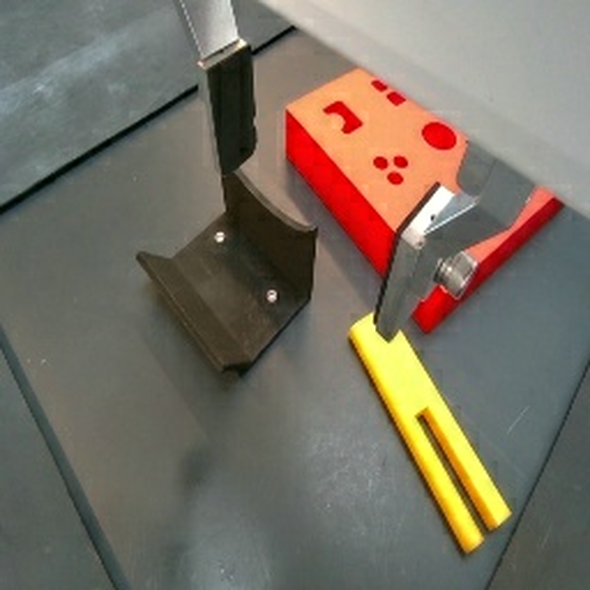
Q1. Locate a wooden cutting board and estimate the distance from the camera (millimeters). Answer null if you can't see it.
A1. null

Q2. Give a pixel on a dark floor, and its distance along the optical axis in millimeters. Answer null if you can't see it.
A2. (x=379, y=471), 280 millimeters

Q3. Locate a red board with one point. Answer null if you can't see it.
A3. (x=369, y=150)

